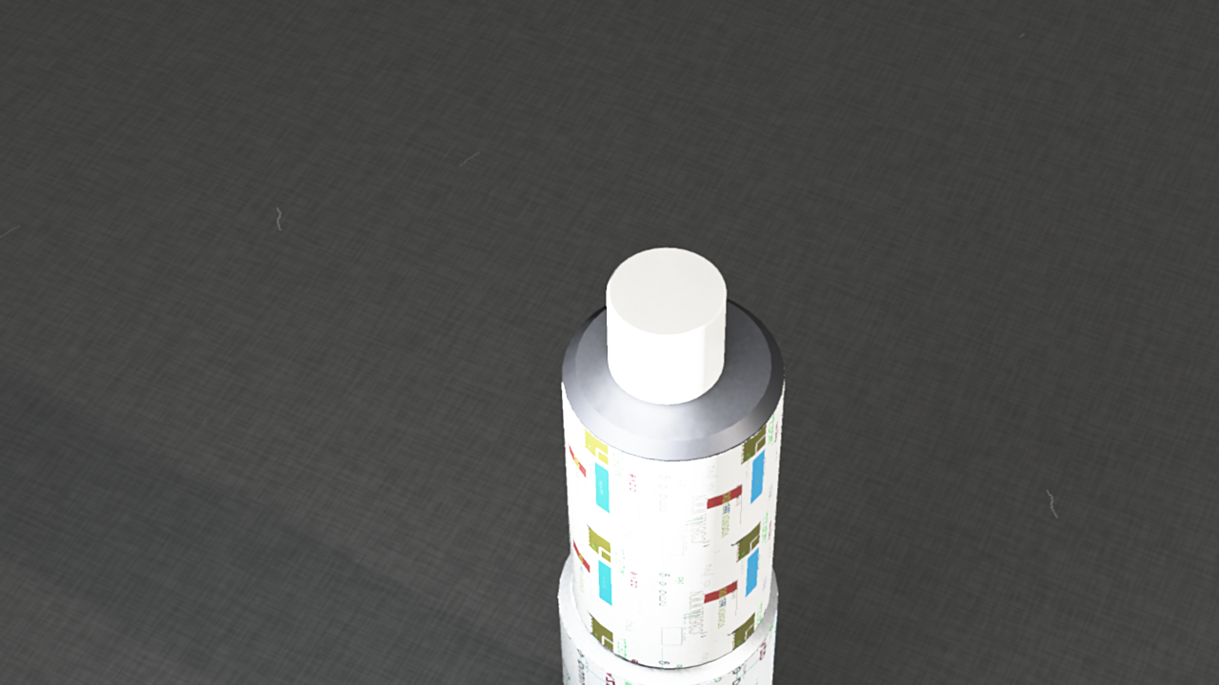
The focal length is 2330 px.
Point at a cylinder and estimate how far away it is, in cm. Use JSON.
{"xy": [666, 324], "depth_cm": 65.8}
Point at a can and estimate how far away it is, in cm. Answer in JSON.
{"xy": [673, 499], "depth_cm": 68.6}
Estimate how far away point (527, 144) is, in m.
1.17
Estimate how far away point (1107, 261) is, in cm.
111.4
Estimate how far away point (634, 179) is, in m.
1.15
